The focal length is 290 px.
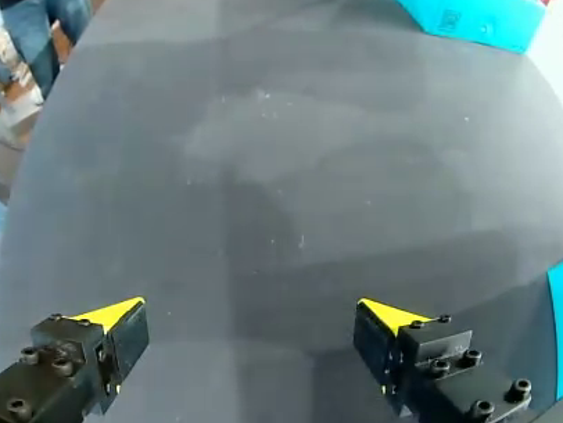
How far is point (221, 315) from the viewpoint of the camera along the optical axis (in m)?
0.221

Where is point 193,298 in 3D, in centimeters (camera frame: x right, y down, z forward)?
(-7.1, 7.3, 22.5)

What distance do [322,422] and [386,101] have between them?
336 millimetres

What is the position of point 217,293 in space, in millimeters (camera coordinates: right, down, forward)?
(-52, 67, 228)

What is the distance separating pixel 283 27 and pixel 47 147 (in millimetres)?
385

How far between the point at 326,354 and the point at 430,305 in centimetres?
10.1

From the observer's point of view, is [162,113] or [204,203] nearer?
[204,203]

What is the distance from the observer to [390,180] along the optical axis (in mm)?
273

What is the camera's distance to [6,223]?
0.799 feet

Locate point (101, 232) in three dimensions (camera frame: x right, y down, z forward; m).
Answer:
(-0.174, 0.022, 0.246)

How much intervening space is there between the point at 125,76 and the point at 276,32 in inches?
9.09

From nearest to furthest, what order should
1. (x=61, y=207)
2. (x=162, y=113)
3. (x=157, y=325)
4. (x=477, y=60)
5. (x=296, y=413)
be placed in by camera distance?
1. (x=296, y=413)
2. (x=157, y=325)
3. (x=61, y=207)
4. (x=162, y=113)
5. (x=477, y=60)

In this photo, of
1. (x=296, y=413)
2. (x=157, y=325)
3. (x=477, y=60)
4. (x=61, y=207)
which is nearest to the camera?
(x=296, y=413)

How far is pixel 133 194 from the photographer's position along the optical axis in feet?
0.863

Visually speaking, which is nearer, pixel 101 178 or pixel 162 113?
pixel 101 178

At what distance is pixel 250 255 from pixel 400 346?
178 millimetres

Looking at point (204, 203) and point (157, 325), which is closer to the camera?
point (157, 325)

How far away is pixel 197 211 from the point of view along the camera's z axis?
0.257 meters

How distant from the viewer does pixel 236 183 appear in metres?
0.269

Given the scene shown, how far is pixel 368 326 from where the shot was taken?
0.324 ft

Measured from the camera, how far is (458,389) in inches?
1.96

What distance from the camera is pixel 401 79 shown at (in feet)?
1.099

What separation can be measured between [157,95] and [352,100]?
239 mm
